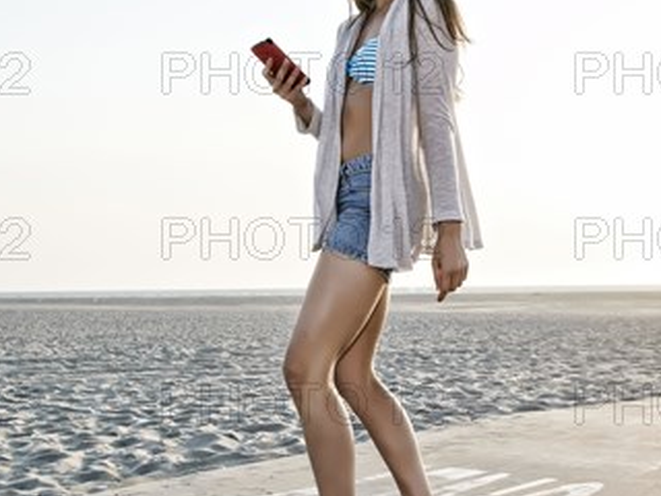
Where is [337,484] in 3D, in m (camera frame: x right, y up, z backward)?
(0.02, -0.77, -3.34)

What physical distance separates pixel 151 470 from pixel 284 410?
3.44 metres

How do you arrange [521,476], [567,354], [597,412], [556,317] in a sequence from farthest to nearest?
1. [556,317]
2. [567,354]
3. [597,412]
4. [521,476]

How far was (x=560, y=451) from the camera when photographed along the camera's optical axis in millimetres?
6938

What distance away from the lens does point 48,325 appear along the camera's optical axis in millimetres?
37379

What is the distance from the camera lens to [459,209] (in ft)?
10.8

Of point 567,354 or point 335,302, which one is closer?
point 335,302

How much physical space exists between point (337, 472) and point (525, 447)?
13.5 feet

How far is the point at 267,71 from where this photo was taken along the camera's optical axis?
352 cm

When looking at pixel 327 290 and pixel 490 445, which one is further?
pixel 490 445

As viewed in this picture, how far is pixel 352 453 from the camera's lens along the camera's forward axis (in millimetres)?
3385

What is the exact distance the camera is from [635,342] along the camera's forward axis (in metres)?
23.4

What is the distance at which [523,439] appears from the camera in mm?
7563

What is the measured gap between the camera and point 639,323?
34884mm

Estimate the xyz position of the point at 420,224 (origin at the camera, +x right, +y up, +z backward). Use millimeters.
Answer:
(300, 79, -3464)

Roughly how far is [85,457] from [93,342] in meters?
18.3

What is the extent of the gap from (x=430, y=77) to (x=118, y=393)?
9554 millimetres

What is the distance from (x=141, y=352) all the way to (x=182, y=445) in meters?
13.3

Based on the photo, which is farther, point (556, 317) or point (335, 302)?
point (556, 317)

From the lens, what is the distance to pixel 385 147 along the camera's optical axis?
3330 mm

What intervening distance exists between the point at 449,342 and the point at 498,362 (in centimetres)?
672

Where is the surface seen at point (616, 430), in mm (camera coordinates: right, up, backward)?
(2214, -1413, -7917)

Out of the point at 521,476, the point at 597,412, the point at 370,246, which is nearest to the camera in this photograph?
the point at 370,246
